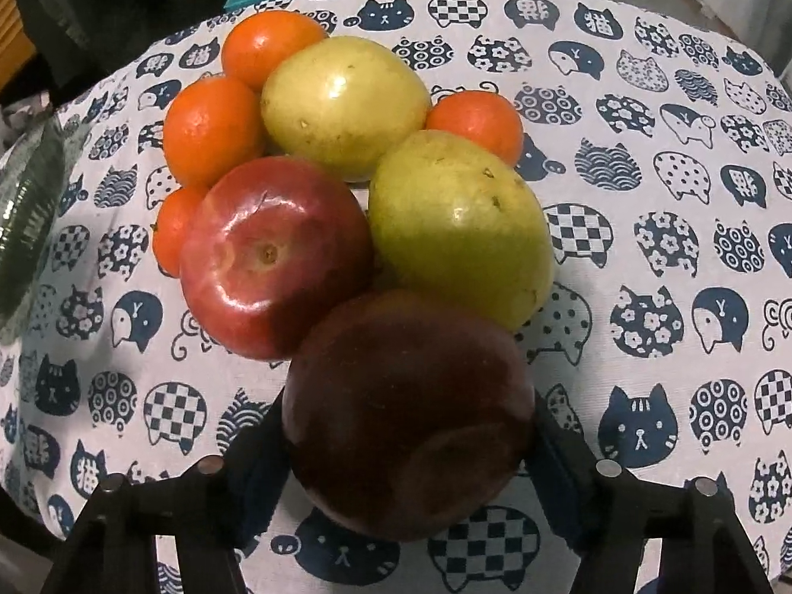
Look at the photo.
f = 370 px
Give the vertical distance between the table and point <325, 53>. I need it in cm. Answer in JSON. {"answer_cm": 6}
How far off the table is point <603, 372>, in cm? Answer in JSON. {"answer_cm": 0}
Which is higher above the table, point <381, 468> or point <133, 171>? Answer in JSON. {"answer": "point <381, 468>"}
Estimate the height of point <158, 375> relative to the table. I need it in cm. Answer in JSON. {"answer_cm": 0}
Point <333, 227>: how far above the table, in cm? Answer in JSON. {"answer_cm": 5}
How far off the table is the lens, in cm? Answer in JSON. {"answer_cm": 14}
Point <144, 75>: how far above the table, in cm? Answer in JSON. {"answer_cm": 3}
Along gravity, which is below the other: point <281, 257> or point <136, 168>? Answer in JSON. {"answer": "point <136, 168>"}
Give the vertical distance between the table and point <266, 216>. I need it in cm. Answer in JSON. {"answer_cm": 6}
